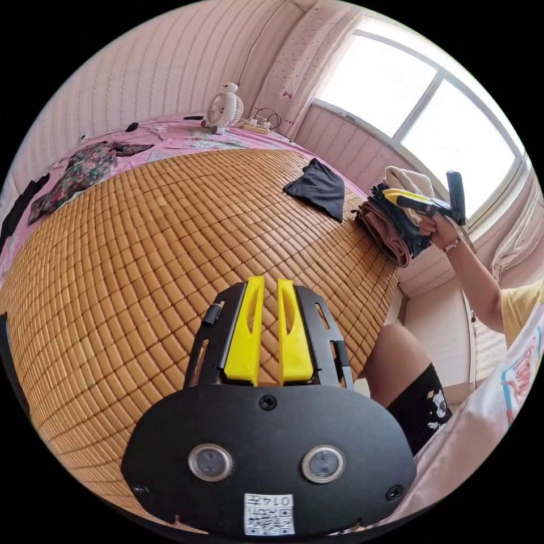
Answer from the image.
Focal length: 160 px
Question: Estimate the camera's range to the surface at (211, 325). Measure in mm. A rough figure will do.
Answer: 80

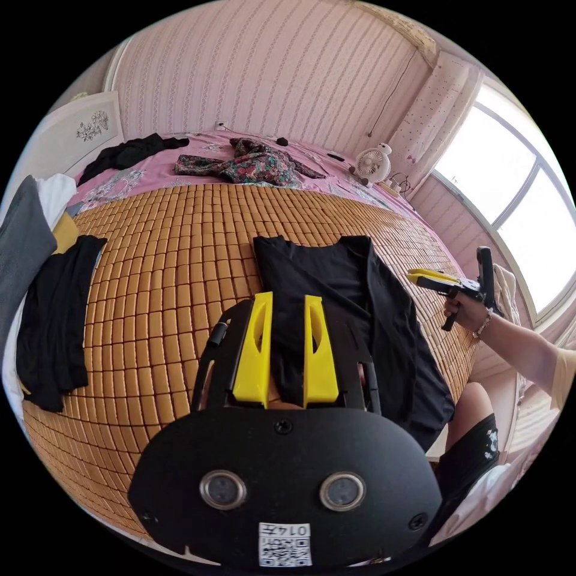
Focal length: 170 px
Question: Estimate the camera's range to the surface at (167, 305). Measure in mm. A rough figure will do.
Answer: 234

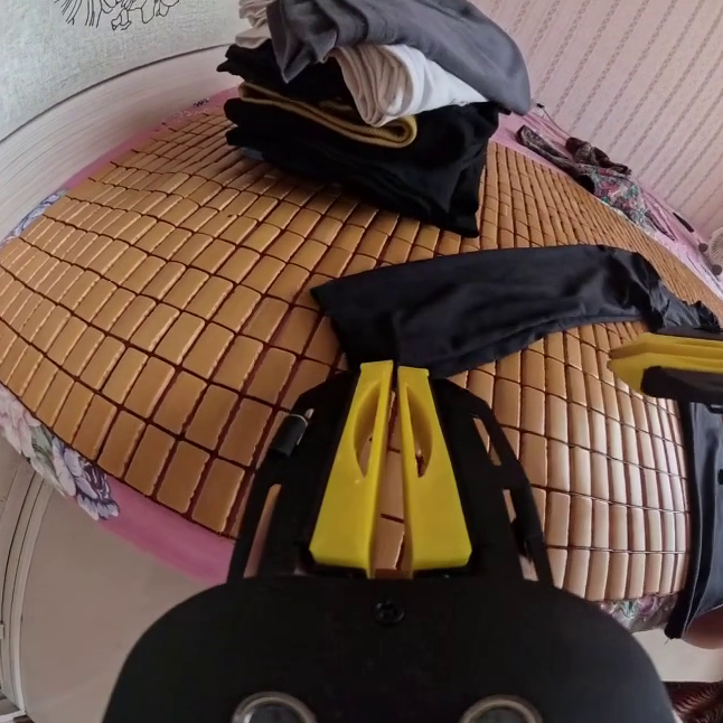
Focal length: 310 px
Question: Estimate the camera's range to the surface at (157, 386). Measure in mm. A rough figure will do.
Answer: 187

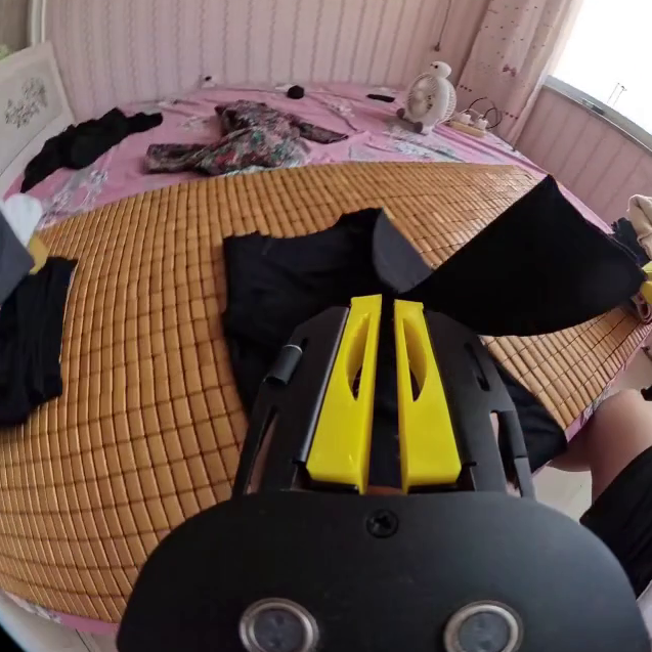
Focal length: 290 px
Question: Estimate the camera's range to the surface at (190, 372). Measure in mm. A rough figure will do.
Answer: 416

